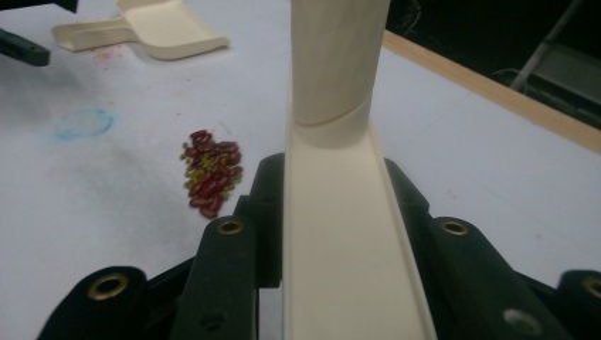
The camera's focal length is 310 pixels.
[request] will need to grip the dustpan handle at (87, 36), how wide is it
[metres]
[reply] approx. 0.031 metres
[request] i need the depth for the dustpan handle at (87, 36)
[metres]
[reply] approx. 0.369 metres
